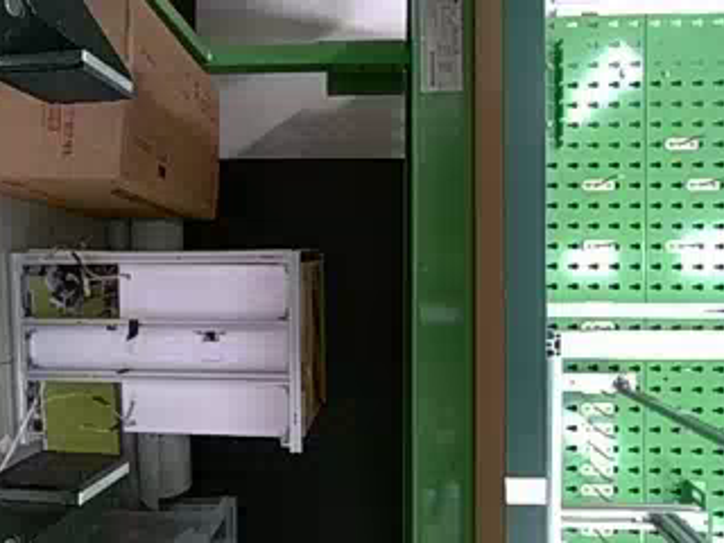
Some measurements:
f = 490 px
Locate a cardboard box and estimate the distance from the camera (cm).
<89, 145>, 74.9cm
